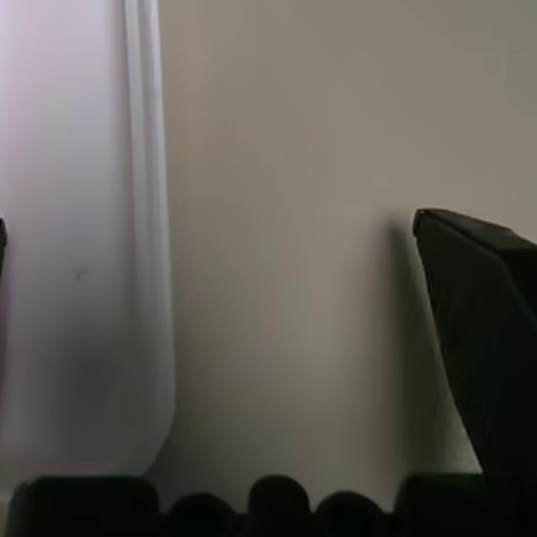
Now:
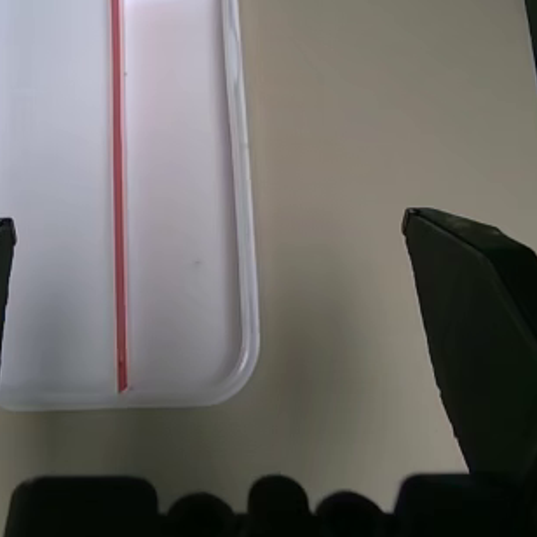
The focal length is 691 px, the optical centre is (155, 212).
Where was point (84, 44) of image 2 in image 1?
out of view
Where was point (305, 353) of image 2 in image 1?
[241, 405]
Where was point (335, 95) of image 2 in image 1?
[287, 21]
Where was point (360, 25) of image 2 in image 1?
out of view
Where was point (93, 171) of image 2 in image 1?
out of view
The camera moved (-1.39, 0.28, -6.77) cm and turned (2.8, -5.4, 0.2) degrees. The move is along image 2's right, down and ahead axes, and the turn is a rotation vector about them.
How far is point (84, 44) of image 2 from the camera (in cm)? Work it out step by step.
In image 1: out of view, so can't triangulate
Depth by eye: about 22.6 cm
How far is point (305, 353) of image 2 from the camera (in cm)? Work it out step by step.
In image 1: (241, 405)
Lens distortion: small
Corrected for the turn = (241, 405) rotated by (-2.8, 5.4, -0.2) degrees = (311, 445)
Shift in y = 445 - 353 = 92 px
Pixels from centre = 445 - 212 = 233 px
Depth = (focal length * move down - pixels from centre * move ahead) / shift = (691 * 0.28 - 233 * (-6.77)) / 92 = (193.48 - (-1577.41)) / 92 = 1770.89 / 92 = 19.2 cm
